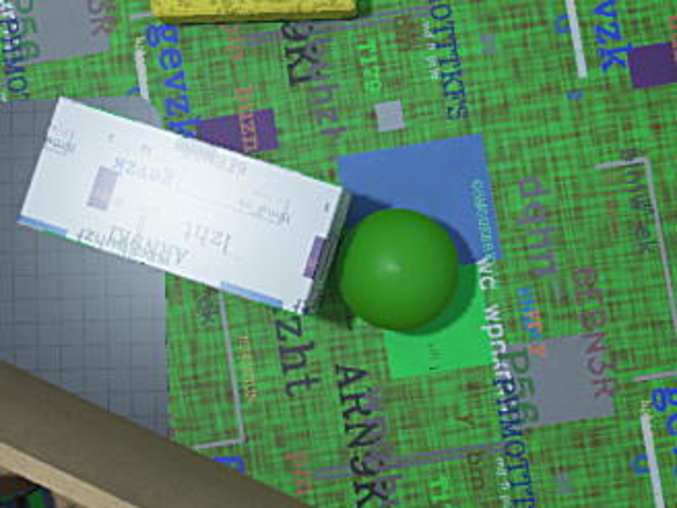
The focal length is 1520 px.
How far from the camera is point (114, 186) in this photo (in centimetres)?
66.2

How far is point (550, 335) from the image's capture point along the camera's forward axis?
2.394ft

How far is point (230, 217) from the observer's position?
659mm

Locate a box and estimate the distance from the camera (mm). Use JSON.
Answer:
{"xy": [186, 207], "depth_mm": 660}

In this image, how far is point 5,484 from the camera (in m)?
0.74

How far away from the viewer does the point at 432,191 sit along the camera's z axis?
0.73 m

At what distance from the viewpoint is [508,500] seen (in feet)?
2.39

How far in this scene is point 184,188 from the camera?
2.167 feet

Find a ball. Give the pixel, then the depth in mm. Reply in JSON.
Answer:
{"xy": [397, 269], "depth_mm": 677}

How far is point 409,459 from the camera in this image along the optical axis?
0.73 metres
